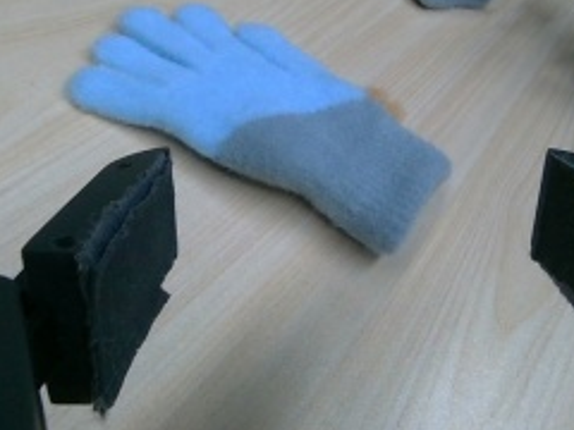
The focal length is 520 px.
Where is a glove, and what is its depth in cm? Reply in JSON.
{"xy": [190, 77], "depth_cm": 18.6}
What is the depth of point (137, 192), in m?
0.08
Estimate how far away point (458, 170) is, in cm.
20.9
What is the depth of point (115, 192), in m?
0.08
